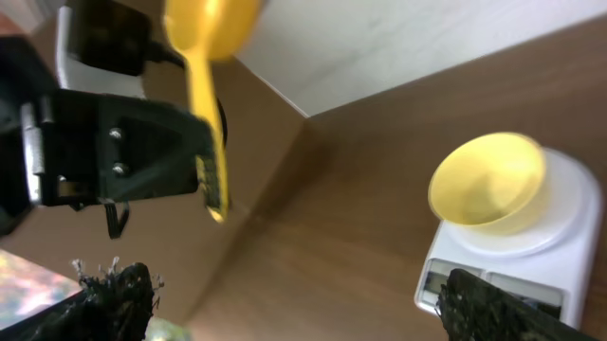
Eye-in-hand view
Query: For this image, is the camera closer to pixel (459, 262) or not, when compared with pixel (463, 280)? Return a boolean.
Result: false
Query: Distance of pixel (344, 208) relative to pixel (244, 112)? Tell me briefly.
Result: That's roughly 21.9 inches.
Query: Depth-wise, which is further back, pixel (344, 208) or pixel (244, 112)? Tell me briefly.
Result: Pixel (244, 112) is the farther one.
